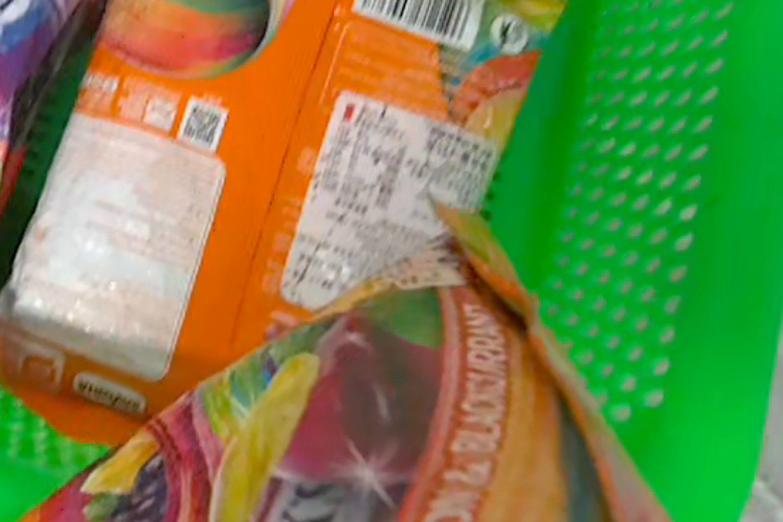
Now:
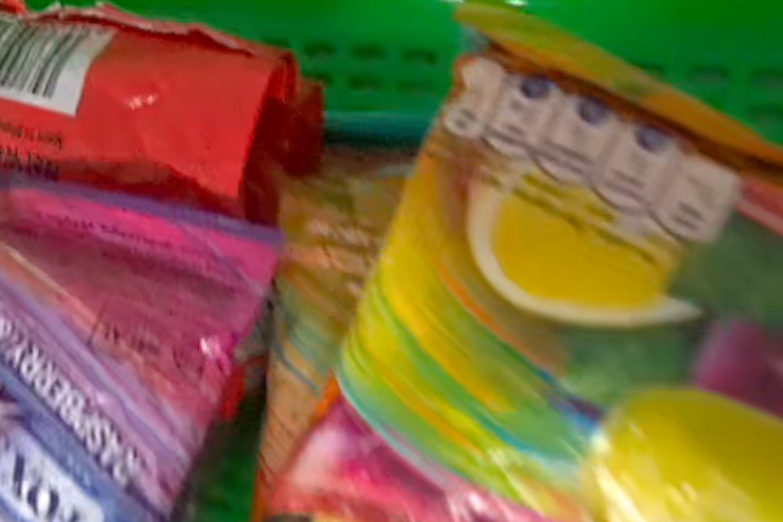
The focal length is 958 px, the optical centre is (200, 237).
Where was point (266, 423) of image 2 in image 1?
[119, 9]
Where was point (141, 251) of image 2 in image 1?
out of view
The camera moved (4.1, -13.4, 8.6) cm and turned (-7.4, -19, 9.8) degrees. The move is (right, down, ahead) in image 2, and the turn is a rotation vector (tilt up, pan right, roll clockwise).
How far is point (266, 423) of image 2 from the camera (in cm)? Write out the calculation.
In image 1: (119, 9)
Lens distortion: small, but non-square pixels can throw off triangulation
Depth by eye ~ 18.0 cm
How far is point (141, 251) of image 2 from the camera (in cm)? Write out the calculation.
In image 1: out of view, so can't triangulate
Depth by eye ~ 17.5 cm
